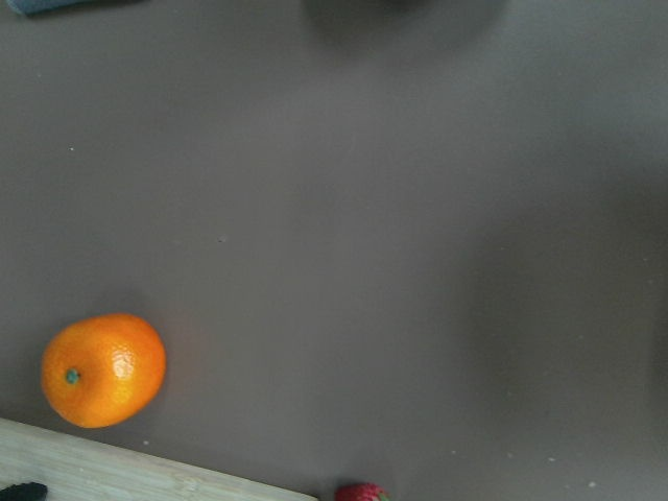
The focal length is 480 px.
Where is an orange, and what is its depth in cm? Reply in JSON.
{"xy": [101, 371], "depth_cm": 29.3}
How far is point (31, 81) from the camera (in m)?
0.383
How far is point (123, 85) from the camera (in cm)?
36.2
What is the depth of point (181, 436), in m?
0.335
